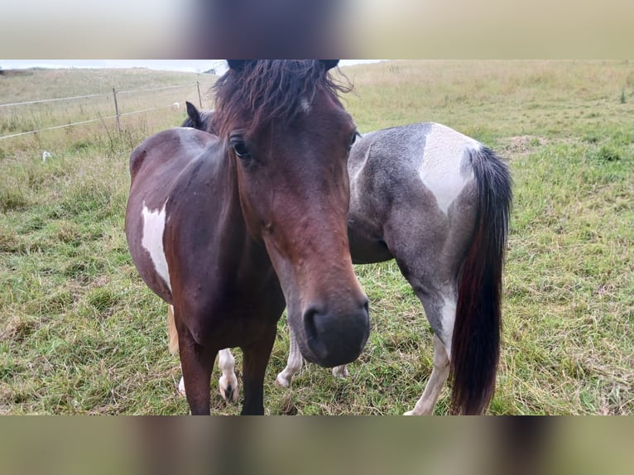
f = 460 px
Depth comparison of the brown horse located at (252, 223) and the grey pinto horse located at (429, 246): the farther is the grey pinto horse.
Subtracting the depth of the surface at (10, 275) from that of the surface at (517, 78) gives -0.27 m.
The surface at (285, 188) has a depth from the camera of 1.24 m.
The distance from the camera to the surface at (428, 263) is 2.04 m.
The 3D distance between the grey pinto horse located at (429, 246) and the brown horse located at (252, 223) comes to 0.95 m.
